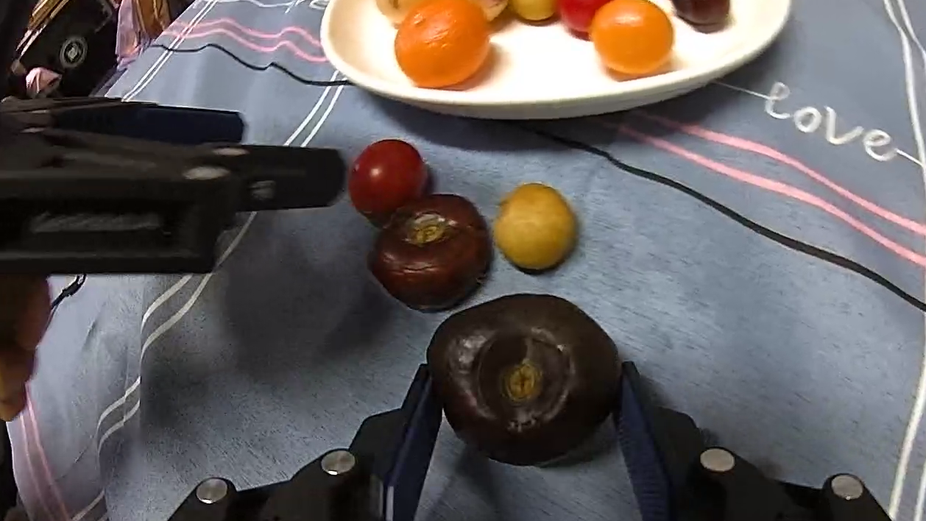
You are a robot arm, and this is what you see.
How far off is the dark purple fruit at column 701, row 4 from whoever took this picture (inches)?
7.2
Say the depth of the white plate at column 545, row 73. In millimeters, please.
194
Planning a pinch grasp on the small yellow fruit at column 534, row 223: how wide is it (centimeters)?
2.8
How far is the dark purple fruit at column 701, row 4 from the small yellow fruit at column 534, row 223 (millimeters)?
145
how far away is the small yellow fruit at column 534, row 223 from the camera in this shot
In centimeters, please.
14.4
